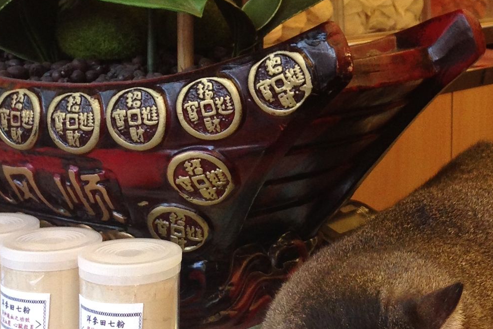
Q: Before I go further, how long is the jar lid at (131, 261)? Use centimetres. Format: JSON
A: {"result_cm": 5.8}
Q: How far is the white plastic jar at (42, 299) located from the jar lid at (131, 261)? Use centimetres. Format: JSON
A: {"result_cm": 6.2}
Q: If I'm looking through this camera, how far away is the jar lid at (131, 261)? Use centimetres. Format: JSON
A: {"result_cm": 87.1}
